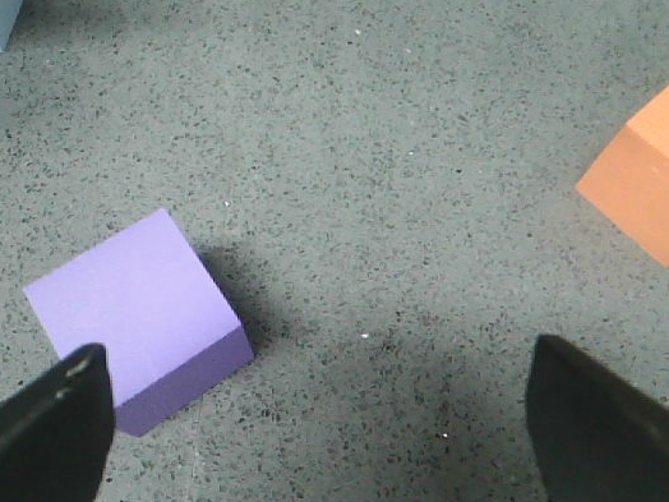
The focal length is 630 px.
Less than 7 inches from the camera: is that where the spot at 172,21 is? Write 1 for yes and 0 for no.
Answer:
0
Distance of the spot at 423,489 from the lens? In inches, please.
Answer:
Looks like 11 inches.
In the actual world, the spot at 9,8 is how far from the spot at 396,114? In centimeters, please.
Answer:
Just about 22 centimeters.
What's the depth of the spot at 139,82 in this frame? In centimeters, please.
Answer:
I'd estimate 34 centimeters.
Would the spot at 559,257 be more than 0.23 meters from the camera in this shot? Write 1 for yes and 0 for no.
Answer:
1
